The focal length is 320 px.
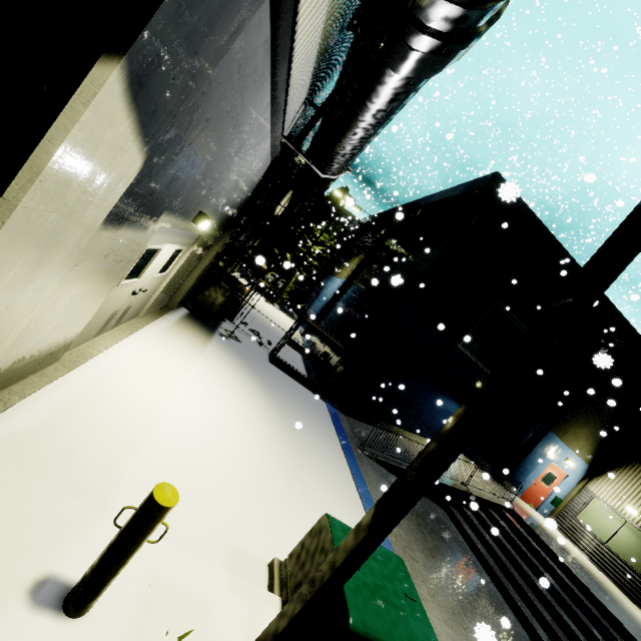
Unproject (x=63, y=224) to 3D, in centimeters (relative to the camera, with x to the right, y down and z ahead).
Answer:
(-175, -65, 218)

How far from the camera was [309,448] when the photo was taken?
321 inches

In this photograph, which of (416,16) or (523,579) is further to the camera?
(523,579)

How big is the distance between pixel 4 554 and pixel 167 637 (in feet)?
4.78

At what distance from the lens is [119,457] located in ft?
13.3

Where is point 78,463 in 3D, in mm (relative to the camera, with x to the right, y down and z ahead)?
(-2739, 1616, 3629)

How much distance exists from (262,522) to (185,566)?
1674 millimetres

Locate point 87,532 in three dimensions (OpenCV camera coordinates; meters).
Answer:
(-2.15, 1.96, 2.96)

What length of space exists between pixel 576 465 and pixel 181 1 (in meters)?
22.0

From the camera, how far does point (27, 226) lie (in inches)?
74.4

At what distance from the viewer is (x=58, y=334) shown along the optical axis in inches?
157

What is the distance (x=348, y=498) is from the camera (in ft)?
24.0

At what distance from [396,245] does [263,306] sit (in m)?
9.60

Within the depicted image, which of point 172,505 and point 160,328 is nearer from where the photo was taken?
point 172,505

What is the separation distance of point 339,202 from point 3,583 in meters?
29.9

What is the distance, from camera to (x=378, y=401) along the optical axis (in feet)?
46.3

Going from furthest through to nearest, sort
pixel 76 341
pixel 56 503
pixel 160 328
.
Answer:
pixel 160 328
pixel 76 341
pixel 56 503

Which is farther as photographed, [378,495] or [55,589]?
[378,495]

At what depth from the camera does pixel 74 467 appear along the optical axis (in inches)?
140

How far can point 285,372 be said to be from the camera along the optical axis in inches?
481

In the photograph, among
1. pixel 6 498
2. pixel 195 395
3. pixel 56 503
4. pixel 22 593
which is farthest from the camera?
pixel 195 395

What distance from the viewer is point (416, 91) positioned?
4.04 m

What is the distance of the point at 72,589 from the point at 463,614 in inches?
290
